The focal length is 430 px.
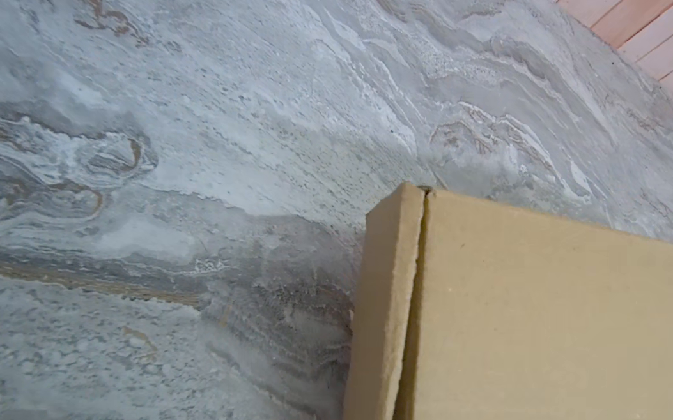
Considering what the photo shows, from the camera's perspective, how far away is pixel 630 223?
41.7cm

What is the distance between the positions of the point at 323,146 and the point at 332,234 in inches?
1.95

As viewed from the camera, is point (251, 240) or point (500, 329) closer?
point (500, 329)

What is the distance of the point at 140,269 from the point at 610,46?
0.61 metres

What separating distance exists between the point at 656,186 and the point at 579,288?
17.34 inches

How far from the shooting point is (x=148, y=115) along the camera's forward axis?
21.0 centimetres

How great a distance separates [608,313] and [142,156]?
0.21 meters

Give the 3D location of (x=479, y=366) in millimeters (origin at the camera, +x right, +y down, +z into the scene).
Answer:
(50, 51, 140)

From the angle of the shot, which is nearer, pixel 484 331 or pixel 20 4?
pixel 484 331

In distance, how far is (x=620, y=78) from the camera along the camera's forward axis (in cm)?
53.4

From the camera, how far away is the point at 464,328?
14.2cm

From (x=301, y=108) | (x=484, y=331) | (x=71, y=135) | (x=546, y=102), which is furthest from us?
(x=546, y=102)

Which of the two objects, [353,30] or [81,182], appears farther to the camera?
[353,30]

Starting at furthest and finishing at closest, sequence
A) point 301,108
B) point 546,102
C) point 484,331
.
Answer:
point 546,102
point 301,108
point 484,331

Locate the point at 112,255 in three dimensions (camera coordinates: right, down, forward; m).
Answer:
(-0.086, 0.018, 0.179)

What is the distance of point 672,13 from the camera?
20.70 inches

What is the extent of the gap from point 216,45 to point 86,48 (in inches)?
2.29

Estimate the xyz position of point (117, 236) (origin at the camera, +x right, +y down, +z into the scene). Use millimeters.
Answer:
(-85, 12, 183)

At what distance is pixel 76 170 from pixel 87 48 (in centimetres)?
5.5

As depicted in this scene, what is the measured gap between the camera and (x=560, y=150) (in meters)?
0.39

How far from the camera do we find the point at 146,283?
0.18 m

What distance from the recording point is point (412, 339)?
0.452 ft

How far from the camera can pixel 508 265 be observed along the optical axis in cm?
15.4
